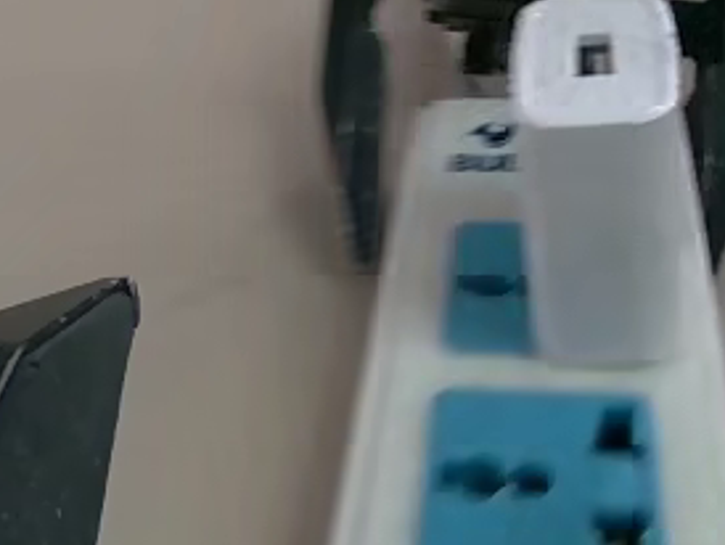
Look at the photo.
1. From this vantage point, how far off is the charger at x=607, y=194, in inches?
Close to 5.8 in.
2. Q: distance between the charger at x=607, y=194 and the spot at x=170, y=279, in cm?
Best guess: 13.3 cm.
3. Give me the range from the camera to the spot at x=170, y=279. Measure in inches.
Its depth is about 9.9 in.
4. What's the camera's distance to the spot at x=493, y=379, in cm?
The camera is 16.7 cm from the spot at x=493, y=379.
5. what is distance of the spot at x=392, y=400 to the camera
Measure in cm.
16.7 cm or so.
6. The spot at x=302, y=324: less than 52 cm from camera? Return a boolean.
true
